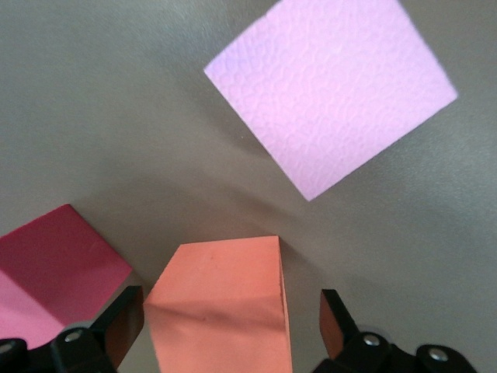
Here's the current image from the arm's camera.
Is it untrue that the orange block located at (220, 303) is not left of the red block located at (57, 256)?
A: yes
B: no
B
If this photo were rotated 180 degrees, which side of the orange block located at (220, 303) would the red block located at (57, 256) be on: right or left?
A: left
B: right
B
